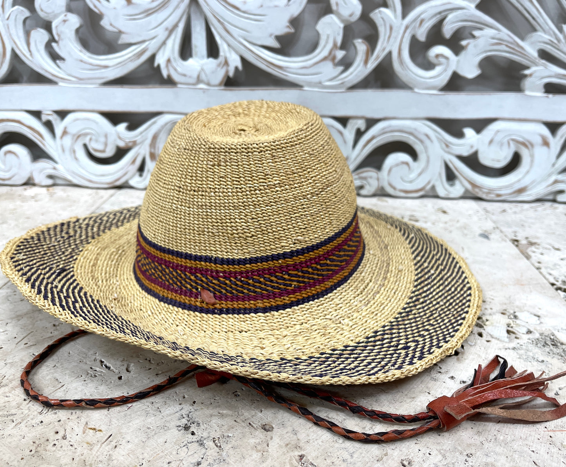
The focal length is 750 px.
With the gripper opened to 80 mm, will the hat crown fit between the fingers? Yes or no?
Answer: no
Tell me the distance from the viewpoint to the hat crown. A rough figure will do. Reply in plain English.
Answer: It's roughly 607 mm from the lens.
Roughly how long would you say the colorful woven hat band is? A rough figure will do. Reply in plain English.
Answer: It comes to about 185 mm.
Not the length, the width: how wide is the colorful woven hat band? A rough figure will do. Reply in plain English.
Answer: I'd estimate 44 mm.
Depth of the colorful woven hat band from the viewer? A rough figure will do. Reply in plain English.
Answer: Approximately 617 mm.
Tell me how far it is between the hat crown at (248, 182) and the colorful woven hat band at (248, 275). A rough figure will do. Reply in plain English.
Answer: Around 76 mm.
